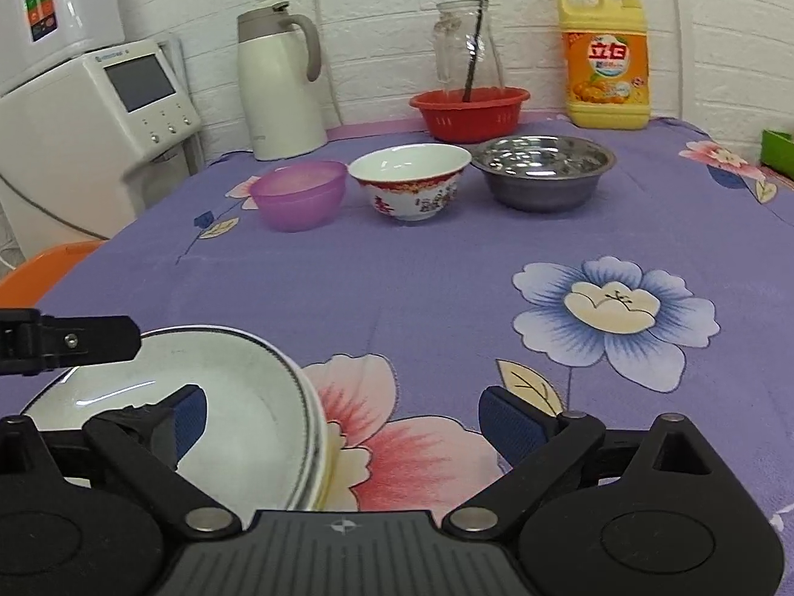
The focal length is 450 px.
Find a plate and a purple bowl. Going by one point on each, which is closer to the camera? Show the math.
Plate: at (258, 456), depth ≈ 18.6 cm
Purple bowl: at (299, 196), depth ≈ 40.6 cm
Depths: 18.6 < 40.6
Closer to the camera: plate
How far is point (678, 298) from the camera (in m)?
0.24
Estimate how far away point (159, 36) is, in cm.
76.4
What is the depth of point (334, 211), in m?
0.44
